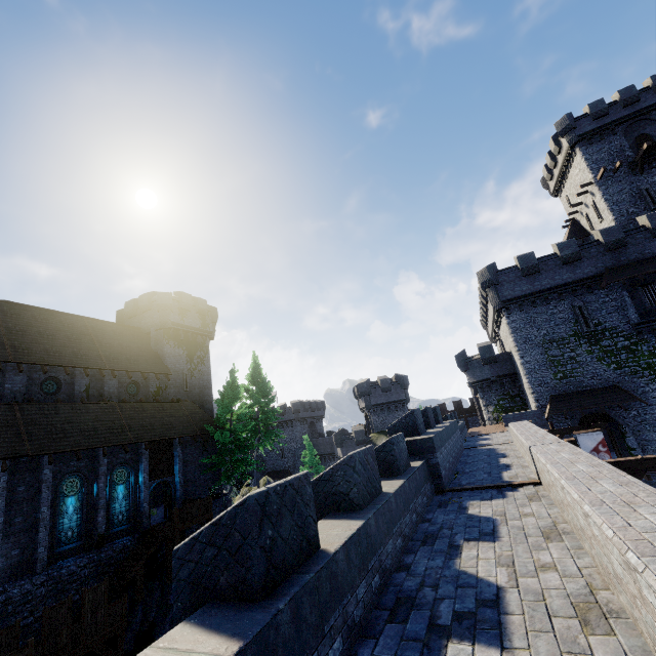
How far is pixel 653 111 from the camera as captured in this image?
1248 inches

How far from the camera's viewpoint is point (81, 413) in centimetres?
2219

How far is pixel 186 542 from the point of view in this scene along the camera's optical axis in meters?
3.75

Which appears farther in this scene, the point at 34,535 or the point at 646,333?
the point at 646,333

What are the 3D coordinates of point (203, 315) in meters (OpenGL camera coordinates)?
(-14.12, 1.45, -37.19)

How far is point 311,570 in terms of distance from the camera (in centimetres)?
377

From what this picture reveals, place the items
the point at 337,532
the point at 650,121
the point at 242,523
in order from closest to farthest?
the point at 242,523 < the point at 337,532 < the point at 650,121

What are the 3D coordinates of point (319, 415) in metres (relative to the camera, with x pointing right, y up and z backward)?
(-1.68, -16.87, -63.12)

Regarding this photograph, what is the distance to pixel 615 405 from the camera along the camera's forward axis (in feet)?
80.3

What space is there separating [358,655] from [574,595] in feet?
9.37

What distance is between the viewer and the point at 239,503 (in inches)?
140

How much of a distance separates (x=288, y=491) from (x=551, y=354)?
2942 centimetres

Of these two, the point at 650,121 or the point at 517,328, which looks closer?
the point at 517,328

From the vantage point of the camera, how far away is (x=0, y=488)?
54.6ft

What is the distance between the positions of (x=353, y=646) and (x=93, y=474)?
924 inches

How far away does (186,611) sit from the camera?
357cm

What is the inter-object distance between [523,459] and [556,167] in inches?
1607

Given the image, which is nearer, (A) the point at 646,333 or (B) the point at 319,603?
(B) the point at 319,603

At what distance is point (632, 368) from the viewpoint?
2444 centimetres

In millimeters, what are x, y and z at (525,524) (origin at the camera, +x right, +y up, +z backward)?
(4058, -4037, -6746)

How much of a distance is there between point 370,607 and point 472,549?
2484 millimetres

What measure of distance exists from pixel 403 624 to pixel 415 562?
1.82 meters

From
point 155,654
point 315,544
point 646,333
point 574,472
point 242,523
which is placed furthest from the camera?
point 646,333
